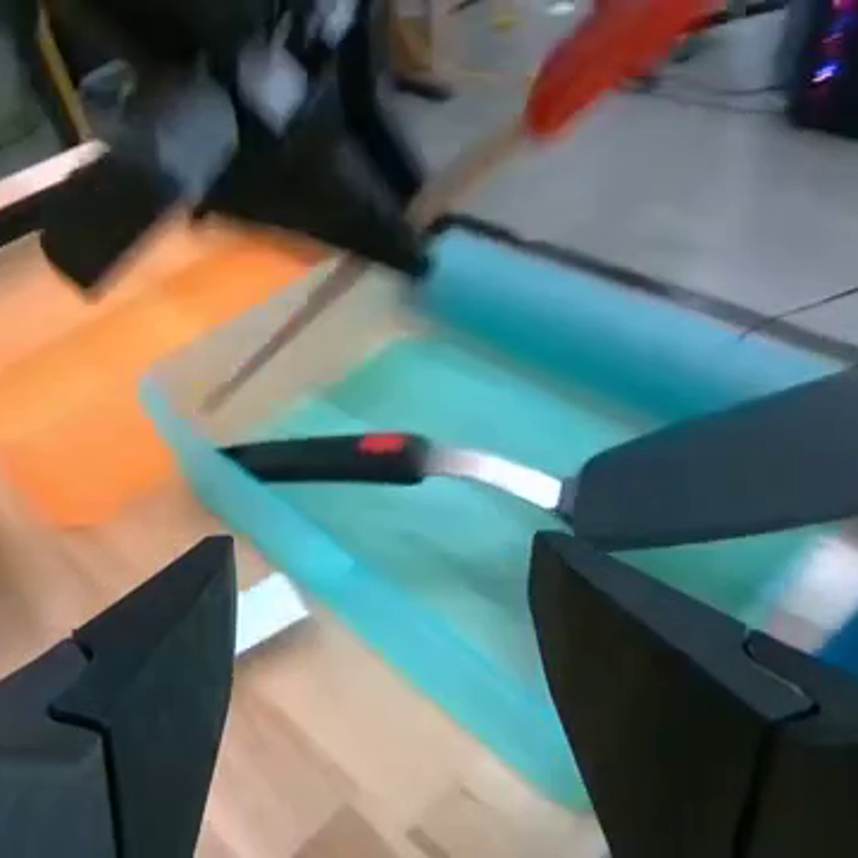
the grey spatula at (749, 465) side-to-side offset ... 5.3 in to the right
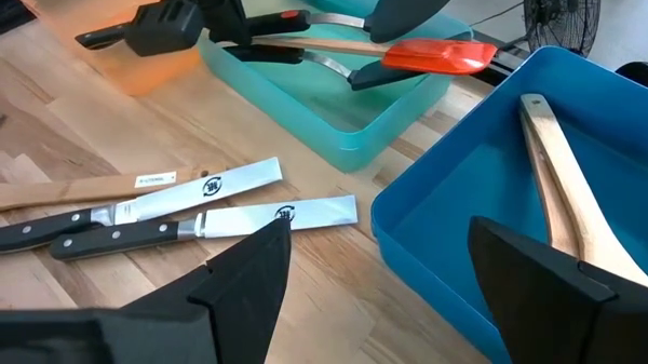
the blue tray at (464, 191) side-to-side offset ... 3.5 in to the right
